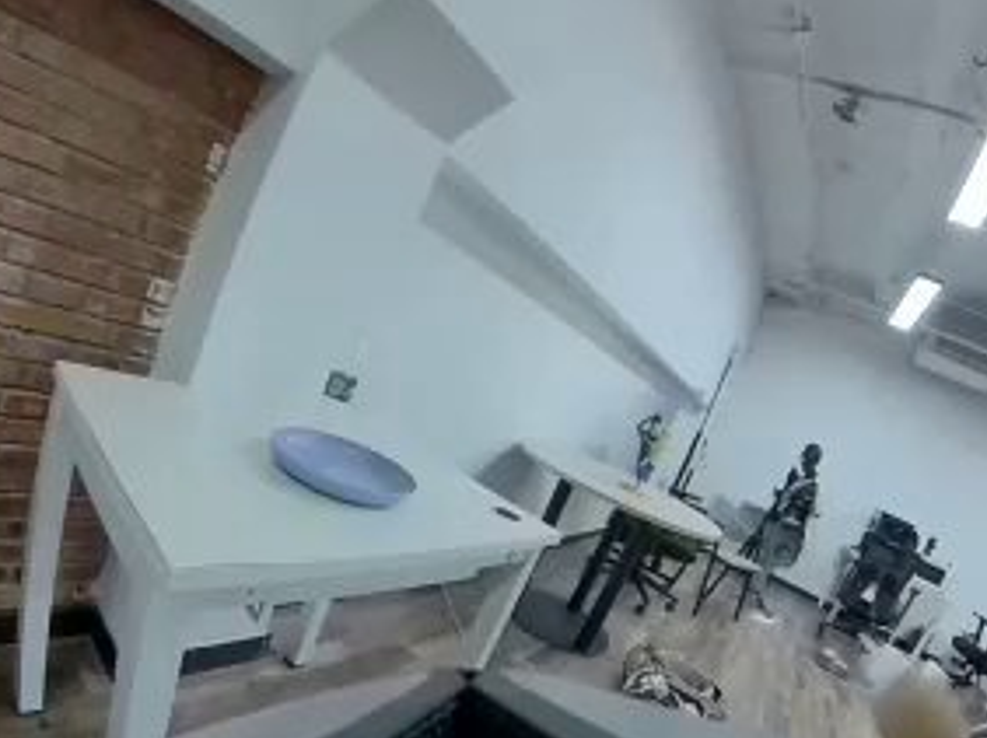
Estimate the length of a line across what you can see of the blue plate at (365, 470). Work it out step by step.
True size ≈ 23.7 cm
Edge pixels: (272, 441), (409, 495)
Size in pixels = √((409 − 272)² + (495 − 441)²) = 147 px
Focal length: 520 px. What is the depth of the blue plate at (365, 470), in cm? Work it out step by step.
Distance = focal length × true size / size in pixels = 520 × 23.7 / 147 = 83.8 cm
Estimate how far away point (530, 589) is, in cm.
258.4
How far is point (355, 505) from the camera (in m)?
0.746
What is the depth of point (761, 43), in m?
2.076
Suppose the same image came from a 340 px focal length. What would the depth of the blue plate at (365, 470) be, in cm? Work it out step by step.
Distance = focal length × true size / size in pixels = 340 × 23.7 / 147 = 54.8 cm
